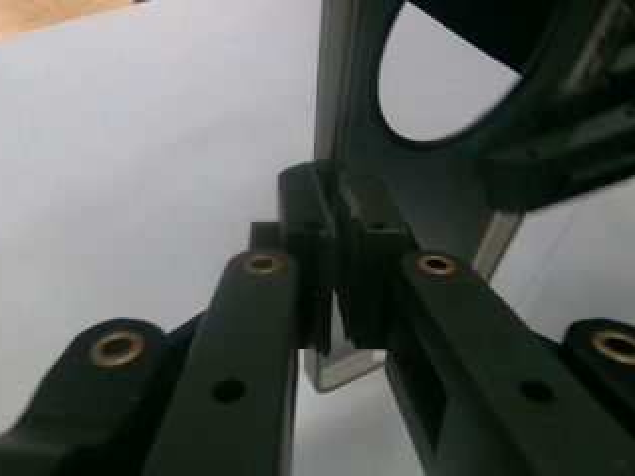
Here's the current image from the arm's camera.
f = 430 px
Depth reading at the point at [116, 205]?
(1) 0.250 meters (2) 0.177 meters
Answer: 1
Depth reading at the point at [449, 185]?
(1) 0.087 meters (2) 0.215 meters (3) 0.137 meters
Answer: 3
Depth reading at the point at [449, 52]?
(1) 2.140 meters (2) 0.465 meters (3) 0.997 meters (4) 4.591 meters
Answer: 2
